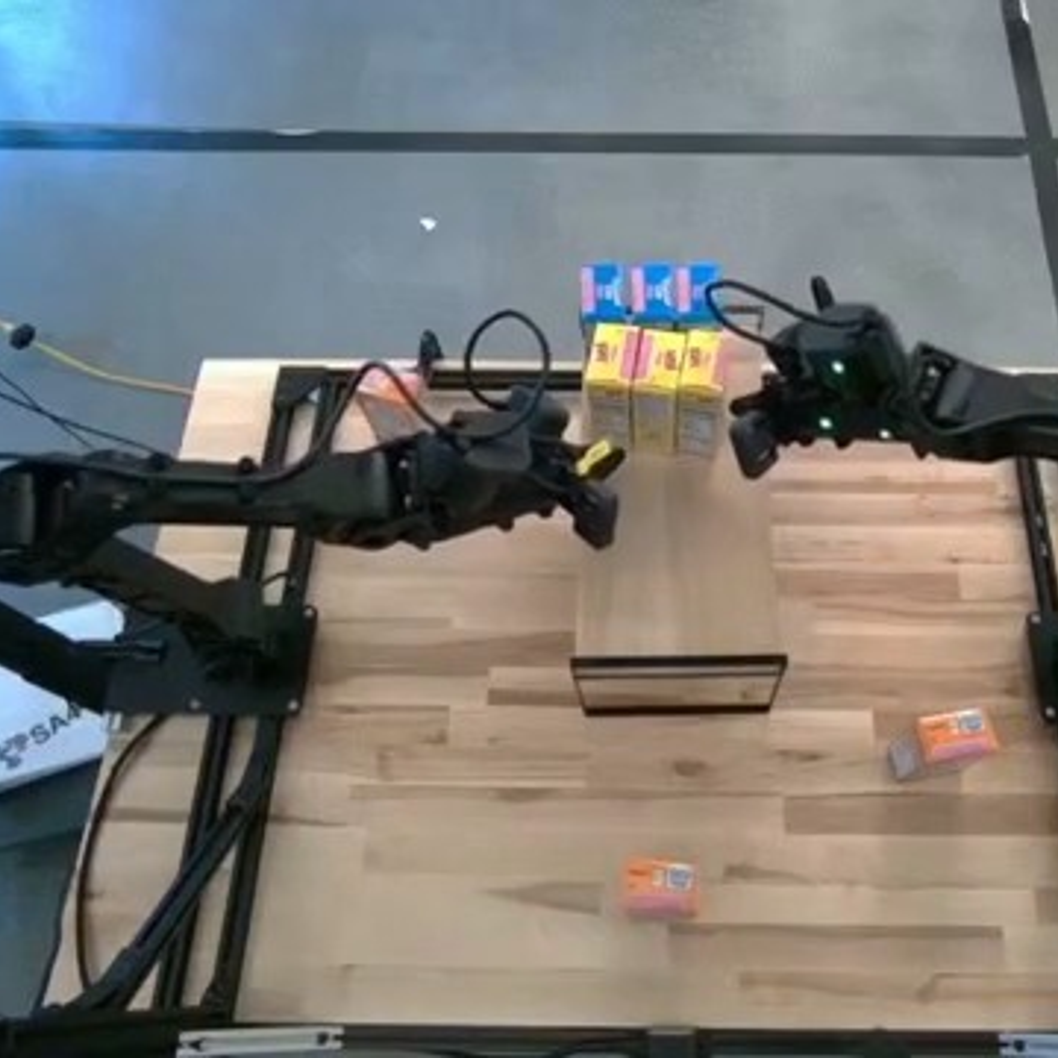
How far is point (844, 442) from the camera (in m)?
0.857
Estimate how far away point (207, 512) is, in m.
0.702
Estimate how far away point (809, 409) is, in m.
0.857
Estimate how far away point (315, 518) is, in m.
0.734
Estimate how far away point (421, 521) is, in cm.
74.4
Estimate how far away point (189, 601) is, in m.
0.850
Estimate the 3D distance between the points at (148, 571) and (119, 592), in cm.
2.8
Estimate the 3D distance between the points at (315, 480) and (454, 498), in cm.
10.8
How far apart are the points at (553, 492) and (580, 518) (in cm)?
4.5
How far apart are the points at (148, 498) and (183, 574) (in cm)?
19.8
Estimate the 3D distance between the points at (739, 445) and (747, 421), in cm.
2.3
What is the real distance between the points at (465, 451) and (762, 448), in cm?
27.6
